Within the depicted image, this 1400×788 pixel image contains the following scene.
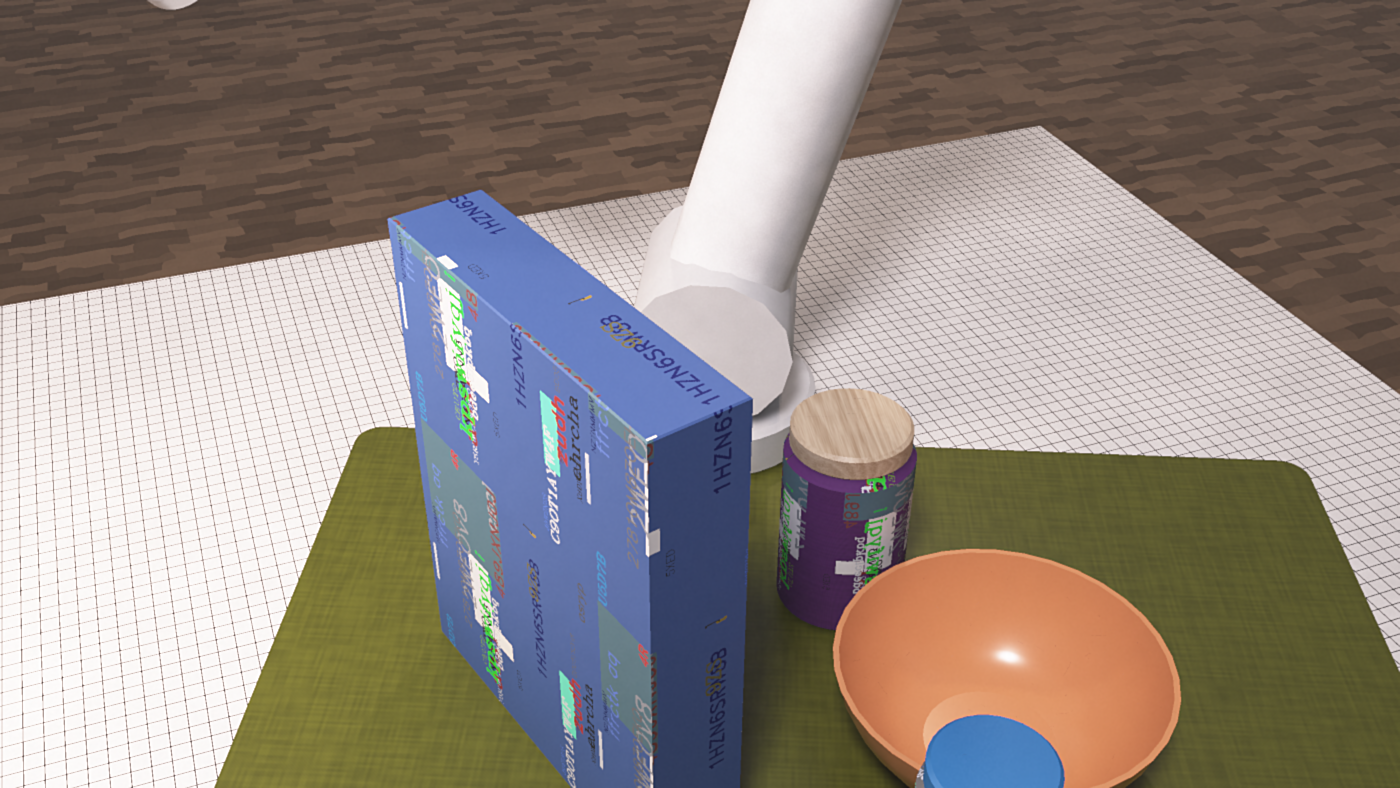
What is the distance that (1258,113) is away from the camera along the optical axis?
349.1 centimetres

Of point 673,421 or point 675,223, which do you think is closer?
point 673,421

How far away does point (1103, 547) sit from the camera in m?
0.907

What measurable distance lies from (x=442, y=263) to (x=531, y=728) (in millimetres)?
264

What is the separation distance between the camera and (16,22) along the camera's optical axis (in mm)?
3907

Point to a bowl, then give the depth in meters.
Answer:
[1006,662], 0.811 meters

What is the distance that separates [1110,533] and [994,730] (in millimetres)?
324

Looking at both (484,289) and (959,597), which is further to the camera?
(959,597)

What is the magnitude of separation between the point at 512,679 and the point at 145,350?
475mm

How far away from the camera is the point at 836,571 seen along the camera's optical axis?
31.99 inches

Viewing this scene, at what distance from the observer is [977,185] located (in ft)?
4.274

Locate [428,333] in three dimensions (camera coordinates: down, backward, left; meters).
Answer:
(-0.029, -0.695, 0.129)

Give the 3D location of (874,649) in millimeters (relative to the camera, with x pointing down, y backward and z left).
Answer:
(138, -789, -94)

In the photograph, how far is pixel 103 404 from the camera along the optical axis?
102.3 cm

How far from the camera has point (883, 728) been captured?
0.766 m

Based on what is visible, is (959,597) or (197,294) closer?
(959,597)

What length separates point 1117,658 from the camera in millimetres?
779

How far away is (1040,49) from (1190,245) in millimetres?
2742
